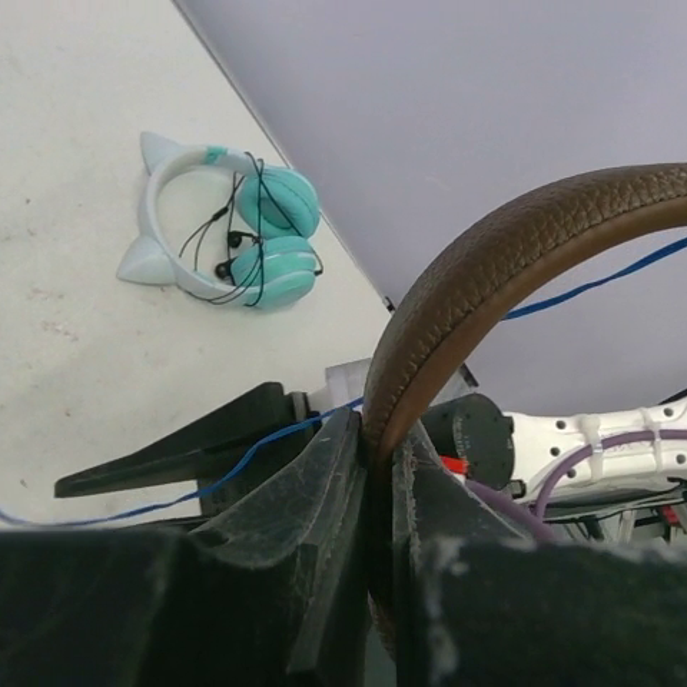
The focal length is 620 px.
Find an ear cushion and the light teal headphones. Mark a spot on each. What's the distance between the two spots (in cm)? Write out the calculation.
Ear cushion: pixel (281, 196), depth: about 64.8 cm
Light teal headphones: pixel (268, 275), depth: about 60.9 cm
Gap across the image: about 8.7 cm
Depth gap = 64.8 - 60.9 = 3.9 cm
Total distance = sqrt(gap across the image^2 + depth gap^2) = sqrt(8.7^2 + 3.9^2) = 9.5 cm
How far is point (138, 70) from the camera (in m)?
0.649
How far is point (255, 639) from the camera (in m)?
0.052
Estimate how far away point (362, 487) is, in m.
0.110
